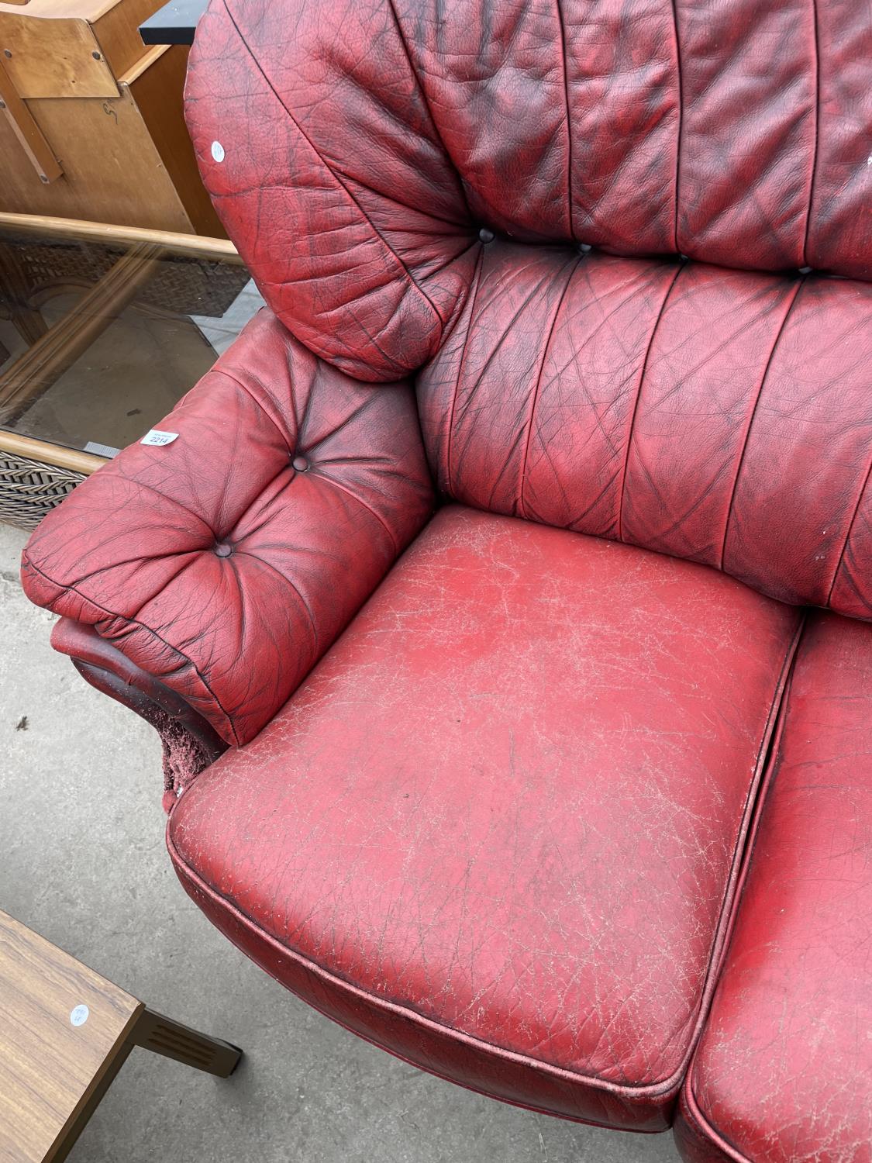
Q: In the real world, how wide is the table leg located at [185, 1044]? Report lengths in cm. Round it.
A: About 4 cm, judging by the image.
Q: How broad is the seat cushion located at [507, 814]? Report lengths in cm. Round it.
A: About 53 cm.
Q: Which is the far one, the button-tufted armrest located at [242, 527] or the seat cushion located at [507, 814]?
A: The farther one is the button-tufted armrest.
